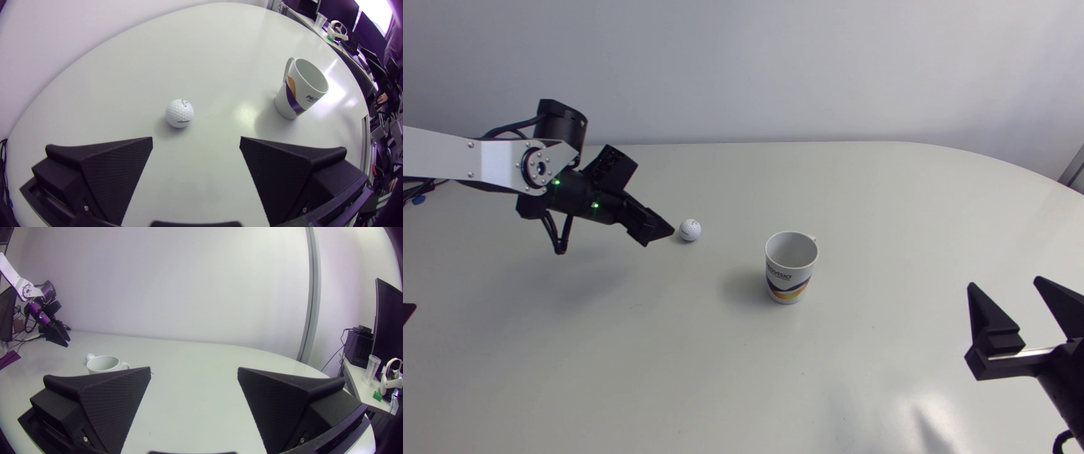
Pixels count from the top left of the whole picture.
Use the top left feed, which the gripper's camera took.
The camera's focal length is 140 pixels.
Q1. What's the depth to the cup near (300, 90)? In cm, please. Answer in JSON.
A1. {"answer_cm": 18.0}

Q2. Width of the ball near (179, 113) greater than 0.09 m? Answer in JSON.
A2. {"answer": false}

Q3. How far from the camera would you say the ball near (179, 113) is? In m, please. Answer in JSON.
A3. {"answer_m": 0.199}

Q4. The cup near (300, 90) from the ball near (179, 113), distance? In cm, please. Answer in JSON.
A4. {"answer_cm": 19.2}

